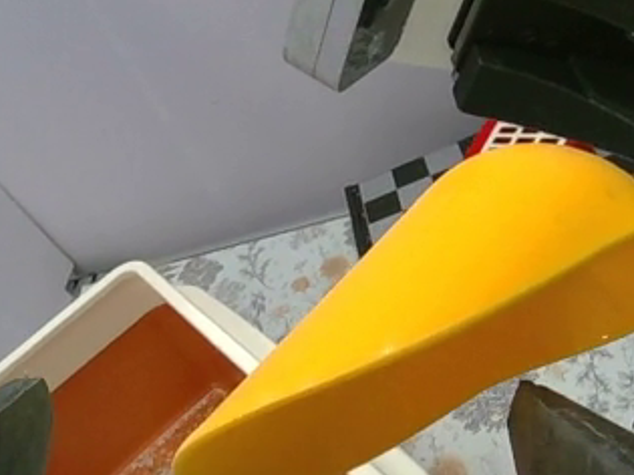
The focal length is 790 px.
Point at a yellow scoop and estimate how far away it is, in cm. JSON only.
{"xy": [538, 252], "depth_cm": 13.9}
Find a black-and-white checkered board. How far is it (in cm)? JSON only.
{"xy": [377, 202], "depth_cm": 78.6}
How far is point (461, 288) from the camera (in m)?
0.133
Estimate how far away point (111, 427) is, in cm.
72.1
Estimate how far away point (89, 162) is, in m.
0.903
